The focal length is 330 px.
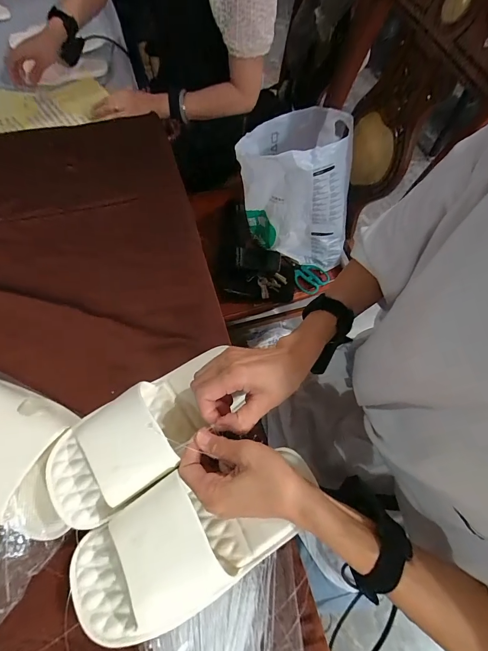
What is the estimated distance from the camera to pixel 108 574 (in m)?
0.291

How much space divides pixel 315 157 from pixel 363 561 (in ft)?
2.178

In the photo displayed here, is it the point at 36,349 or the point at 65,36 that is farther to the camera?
the point at 65,36

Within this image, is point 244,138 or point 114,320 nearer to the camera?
point 114,320

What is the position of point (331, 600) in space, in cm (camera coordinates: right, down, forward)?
(13.3, 41.6, 49.5)

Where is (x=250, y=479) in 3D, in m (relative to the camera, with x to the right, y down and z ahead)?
(0.005, 0.128, 0.272)

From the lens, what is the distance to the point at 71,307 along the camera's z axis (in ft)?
1.391

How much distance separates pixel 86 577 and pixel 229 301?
2.005 ft

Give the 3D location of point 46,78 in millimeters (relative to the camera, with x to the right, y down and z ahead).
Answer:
(-495, -618, 819)

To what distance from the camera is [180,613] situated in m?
0.273

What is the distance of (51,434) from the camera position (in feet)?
1.095

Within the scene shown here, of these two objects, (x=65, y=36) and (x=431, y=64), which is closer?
(x=431, y=64)

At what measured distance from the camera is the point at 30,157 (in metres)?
0.544

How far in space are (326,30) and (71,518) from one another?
1.126 meters

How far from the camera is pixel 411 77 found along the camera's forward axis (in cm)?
60.7

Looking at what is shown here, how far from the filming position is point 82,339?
0.404 metres

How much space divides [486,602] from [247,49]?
894 millimetres

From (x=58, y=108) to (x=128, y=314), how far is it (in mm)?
693

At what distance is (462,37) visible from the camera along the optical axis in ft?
1.690

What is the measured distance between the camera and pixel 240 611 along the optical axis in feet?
0.953

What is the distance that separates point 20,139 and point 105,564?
2.198 ft

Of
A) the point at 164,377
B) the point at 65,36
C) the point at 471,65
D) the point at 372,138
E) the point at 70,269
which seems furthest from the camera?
the point at 65,36

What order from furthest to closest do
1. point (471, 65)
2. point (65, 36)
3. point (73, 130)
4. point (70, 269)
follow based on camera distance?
point (65, 36) > point (73, 130) > point (471, 65) > point (70, 269)
